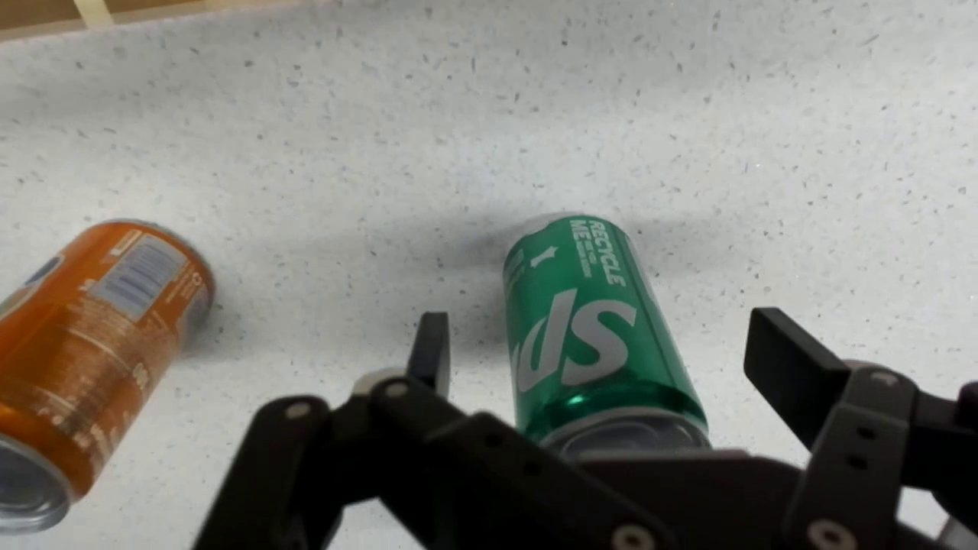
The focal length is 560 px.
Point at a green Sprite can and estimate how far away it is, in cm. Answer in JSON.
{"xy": [602, 388], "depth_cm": 15.4}
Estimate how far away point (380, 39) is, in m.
0.191
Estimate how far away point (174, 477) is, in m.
0.330
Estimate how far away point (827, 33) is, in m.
0.191
